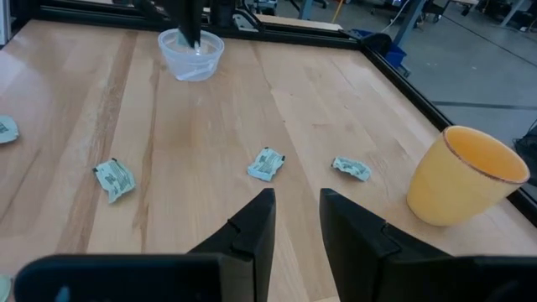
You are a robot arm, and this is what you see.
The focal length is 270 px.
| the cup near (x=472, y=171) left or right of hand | right |
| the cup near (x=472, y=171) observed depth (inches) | 10 |
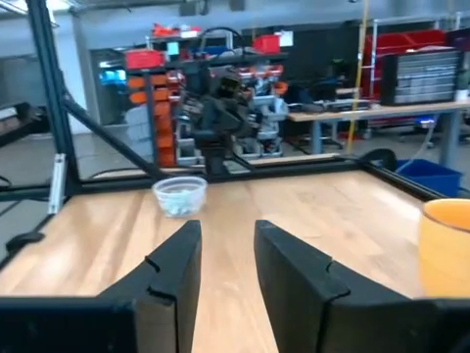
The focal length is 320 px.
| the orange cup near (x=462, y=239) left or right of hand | right |
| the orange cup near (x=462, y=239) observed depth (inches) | 11 |
